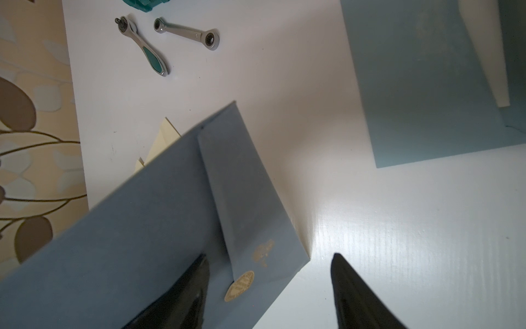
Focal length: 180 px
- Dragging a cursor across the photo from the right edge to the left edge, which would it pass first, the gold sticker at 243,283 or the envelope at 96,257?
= the gold sticker
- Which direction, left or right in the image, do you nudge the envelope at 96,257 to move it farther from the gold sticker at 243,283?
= left
